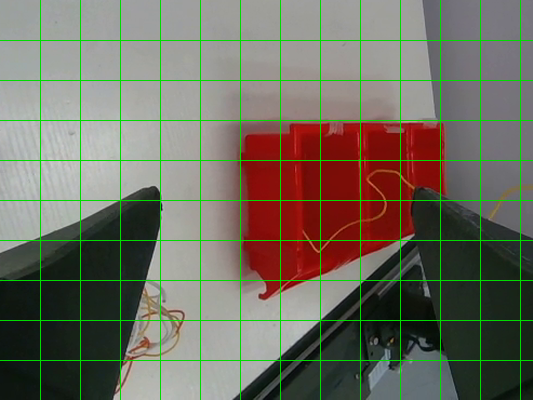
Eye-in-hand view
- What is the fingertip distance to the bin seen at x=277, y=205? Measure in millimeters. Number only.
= 274
